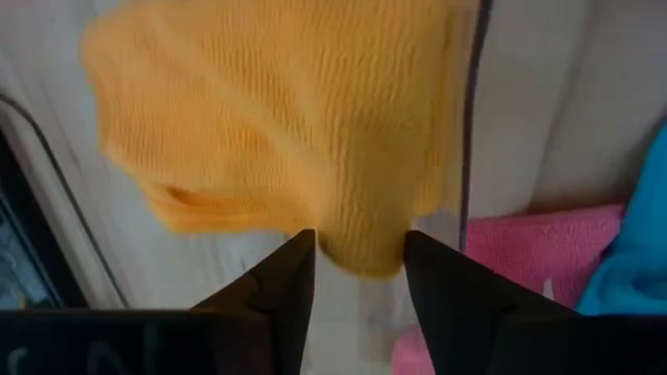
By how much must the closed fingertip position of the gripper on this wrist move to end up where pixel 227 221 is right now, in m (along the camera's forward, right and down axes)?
(0.035, -0.057, -0.006)

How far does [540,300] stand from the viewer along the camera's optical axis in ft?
0.21

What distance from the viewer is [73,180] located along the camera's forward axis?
0.26 metres

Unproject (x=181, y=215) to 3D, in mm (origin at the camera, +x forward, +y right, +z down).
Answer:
(143, -66, 10)

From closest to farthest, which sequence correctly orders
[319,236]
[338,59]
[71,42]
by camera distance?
[338,59], [319,236], [71,42]

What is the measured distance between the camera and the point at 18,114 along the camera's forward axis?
244 mm

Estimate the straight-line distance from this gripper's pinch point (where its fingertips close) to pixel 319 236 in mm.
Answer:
16

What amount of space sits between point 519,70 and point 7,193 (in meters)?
0.38

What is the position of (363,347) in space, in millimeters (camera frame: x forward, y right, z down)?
(258, 21, 120)

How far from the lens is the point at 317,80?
0.09m

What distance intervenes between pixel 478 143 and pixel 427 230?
5.7 cm

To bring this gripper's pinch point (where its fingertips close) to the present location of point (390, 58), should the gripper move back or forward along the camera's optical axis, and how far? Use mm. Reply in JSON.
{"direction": "back", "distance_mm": 19}

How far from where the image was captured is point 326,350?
0.27 metres

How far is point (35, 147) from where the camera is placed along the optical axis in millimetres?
256

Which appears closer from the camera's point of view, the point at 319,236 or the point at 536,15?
the point at 319,236

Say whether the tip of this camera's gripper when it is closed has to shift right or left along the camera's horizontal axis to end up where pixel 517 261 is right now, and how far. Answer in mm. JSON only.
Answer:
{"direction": "right", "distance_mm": 80}

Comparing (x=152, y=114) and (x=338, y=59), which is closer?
(x=338, y=59)

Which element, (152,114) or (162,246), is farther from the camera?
(162,246)

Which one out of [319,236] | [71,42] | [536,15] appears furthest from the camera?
[71,42]

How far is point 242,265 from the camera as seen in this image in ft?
0.83

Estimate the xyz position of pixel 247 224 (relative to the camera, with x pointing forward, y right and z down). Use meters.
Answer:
(0.145, -0.038, 0.014)

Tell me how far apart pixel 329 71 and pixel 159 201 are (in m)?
0.10

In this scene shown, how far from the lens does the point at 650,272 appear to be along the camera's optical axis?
14.3 centimetres

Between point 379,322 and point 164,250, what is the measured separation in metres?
0.18

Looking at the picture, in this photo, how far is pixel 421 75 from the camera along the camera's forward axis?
9.4cm

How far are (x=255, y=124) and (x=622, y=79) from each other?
152mm

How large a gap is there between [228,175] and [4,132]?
252 millimetres
